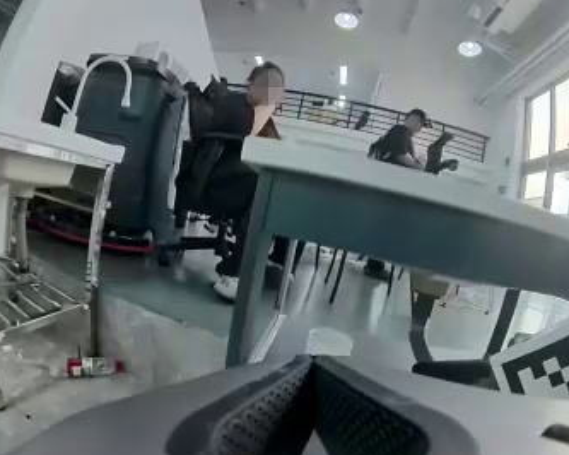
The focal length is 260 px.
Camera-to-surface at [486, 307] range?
I'd estimate 1.72 m.
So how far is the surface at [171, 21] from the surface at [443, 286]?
Roughly 3.77 m.
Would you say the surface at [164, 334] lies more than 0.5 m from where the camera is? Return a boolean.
True
